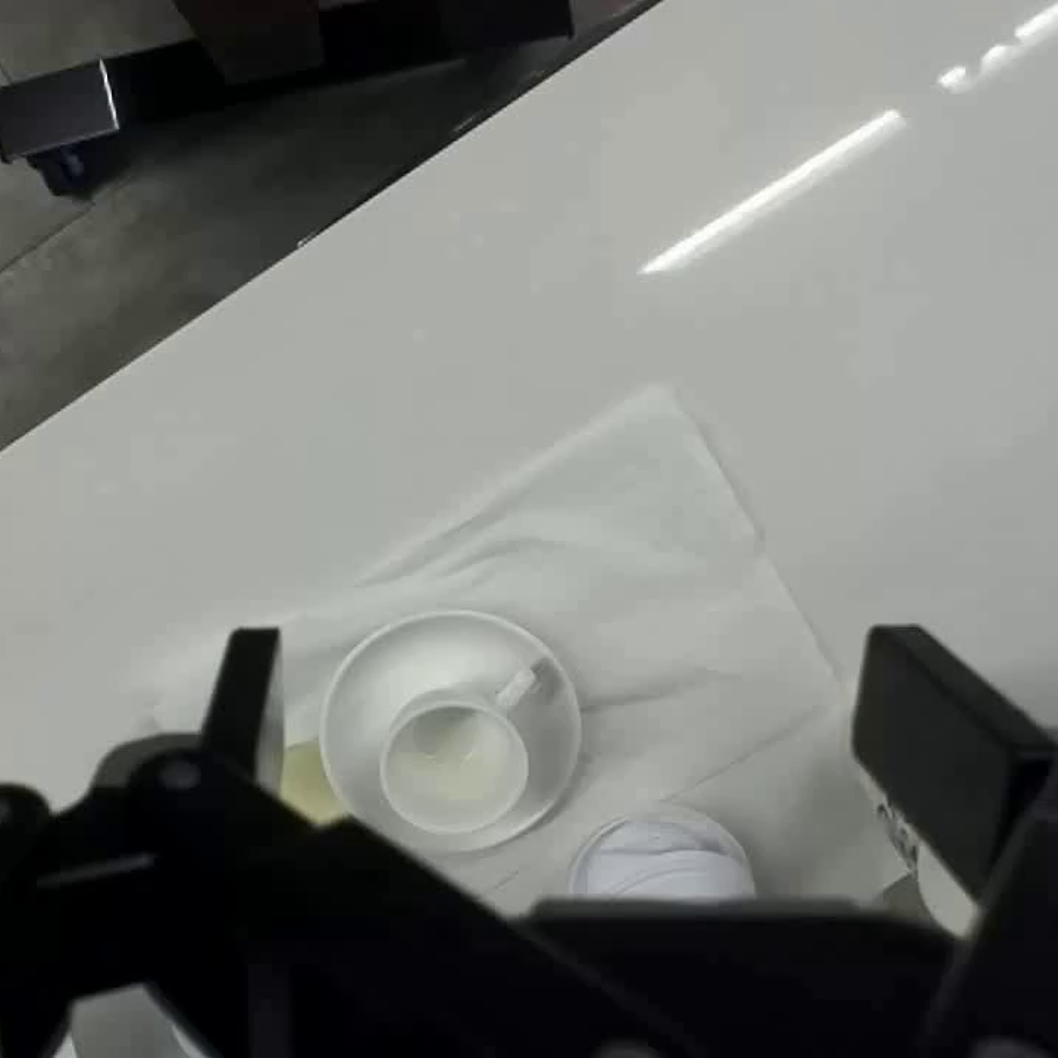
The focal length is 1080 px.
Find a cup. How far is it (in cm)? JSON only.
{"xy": [454, 754], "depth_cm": 48.5}
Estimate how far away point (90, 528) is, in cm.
49.1
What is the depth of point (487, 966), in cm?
8.1
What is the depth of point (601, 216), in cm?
45.7
